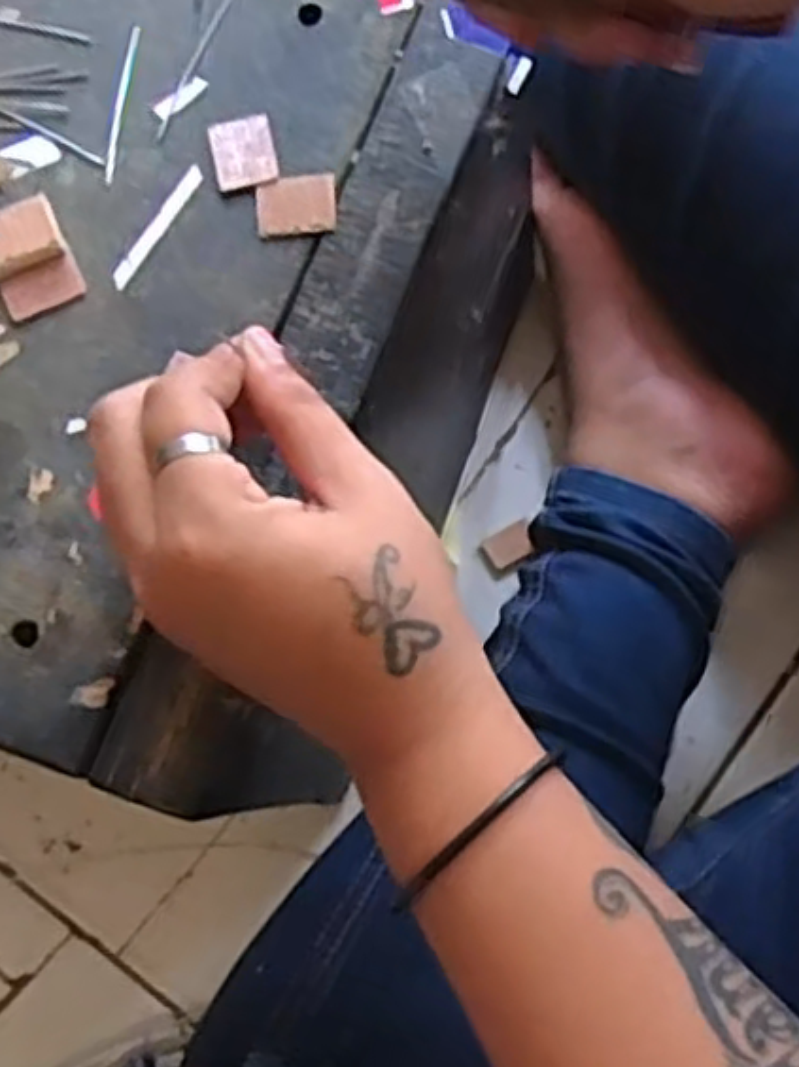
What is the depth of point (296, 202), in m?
0.342
